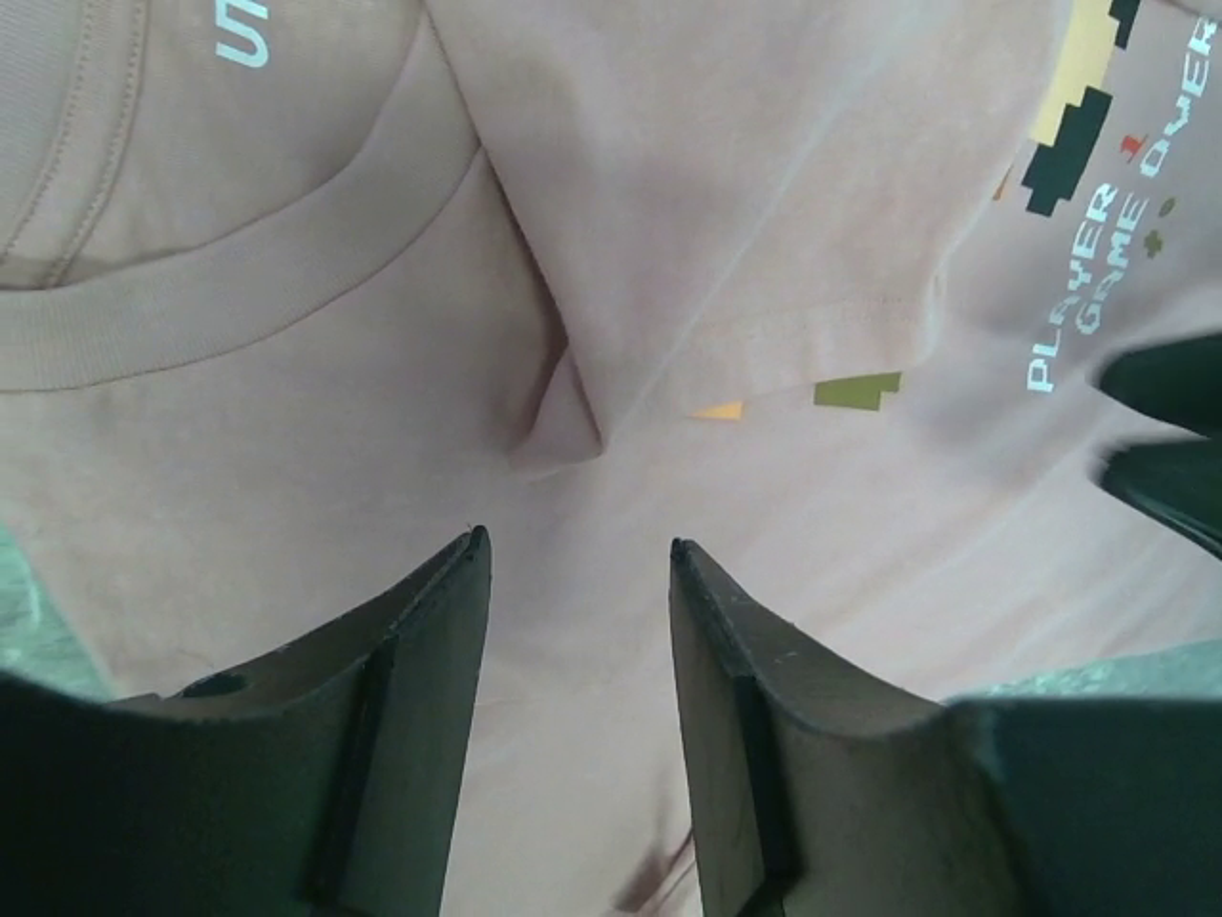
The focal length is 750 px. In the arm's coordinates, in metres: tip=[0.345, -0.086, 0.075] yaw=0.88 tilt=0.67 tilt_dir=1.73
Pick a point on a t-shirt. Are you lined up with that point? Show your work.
T-shirt: pixel (371, 277)
Where the gripper would land if lowered vertically: (480, 448)
Offset right in the image ≈ -0.024 m
Offset up in the image ≈ 0.046 m
Image right, in the arm's axes = (cos(yaw), sin(yaw)) = (cos(0.88), sin(0.88)) = (0.637, 0.771)
Image up, in the arm's axes = (-sin(yaw), cos(yaw)) = (-0.771, 0.637)
Move = offset right · image right + offset up · image up = -0.024 · (0.637, 0.771) + 0.046 · (-0.771, 0.637) = (-0.051, 0.011) m
Target = tip + move = (0.345, -0.086) + (-0.051, 0.011) = (0.294, -0.075) m
Distance to move = √((-0.051)² + 0.011²) = 0.052 m
Lined up (within 0.02 m)? 0.052 ≥ 0.02, so no
